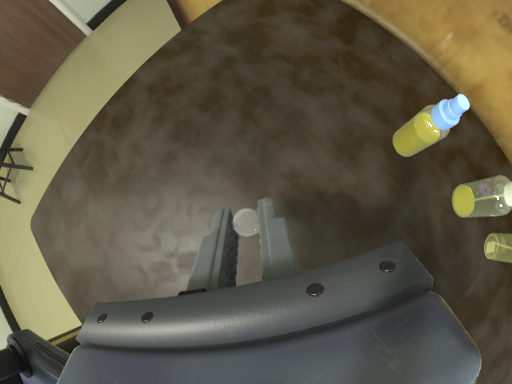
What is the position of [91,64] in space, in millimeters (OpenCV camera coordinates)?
(-1154, -894, 1235)

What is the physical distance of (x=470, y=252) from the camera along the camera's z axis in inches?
7.85

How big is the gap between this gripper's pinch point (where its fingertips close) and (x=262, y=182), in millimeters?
88

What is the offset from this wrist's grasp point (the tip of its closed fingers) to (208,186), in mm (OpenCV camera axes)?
(-44, -22, 89)

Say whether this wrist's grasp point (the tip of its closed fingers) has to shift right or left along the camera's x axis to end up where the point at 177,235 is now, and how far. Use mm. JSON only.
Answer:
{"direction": "left", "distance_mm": 78}

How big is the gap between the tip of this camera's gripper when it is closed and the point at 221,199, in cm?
9.1

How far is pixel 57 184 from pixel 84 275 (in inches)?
5.63

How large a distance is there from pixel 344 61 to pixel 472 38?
171mm

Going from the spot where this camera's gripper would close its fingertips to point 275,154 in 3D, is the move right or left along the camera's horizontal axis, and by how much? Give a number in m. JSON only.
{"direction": "right", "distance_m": 0.025}

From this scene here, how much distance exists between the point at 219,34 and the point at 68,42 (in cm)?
195.1

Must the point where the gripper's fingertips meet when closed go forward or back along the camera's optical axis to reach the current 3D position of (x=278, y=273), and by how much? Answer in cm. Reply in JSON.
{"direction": "back", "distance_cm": 7.1}

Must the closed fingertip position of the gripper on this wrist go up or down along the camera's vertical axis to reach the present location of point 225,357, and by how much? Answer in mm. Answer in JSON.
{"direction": "down", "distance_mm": 20}

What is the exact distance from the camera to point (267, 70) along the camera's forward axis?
9.93 inches

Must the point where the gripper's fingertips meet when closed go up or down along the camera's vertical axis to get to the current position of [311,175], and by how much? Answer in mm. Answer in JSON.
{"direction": "up", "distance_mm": 33}

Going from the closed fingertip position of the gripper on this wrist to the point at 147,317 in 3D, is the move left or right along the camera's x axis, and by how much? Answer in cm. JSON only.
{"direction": "left", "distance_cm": 2.8}

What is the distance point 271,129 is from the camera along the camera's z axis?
0.798 feet

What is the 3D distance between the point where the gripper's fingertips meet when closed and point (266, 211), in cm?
2.6

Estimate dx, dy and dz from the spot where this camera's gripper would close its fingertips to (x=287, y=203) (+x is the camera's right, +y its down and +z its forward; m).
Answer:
(0.036, -0.005, 0.078)

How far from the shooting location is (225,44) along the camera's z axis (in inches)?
10.38

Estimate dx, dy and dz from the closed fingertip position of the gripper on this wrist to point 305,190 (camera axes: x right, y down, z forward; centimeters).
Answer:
(5.4, -1.8, 7.7)
